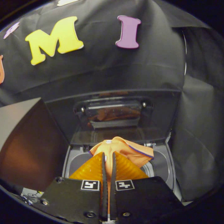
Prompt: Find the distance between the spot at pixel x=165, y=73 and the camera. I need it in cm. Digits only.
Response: 52.3

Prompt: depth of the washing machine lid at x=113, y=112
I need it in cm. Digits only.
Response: 25.0

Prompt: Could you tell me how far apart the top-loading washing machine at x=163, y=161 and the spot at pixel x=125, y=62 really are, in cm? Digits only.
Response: 63.7

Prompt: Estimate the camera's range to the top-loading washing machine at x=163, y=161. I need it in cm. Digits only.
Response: 27.3

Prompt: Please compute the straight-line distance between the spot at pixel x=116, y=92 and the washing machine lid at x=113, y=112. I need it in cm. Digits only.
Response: 5.8

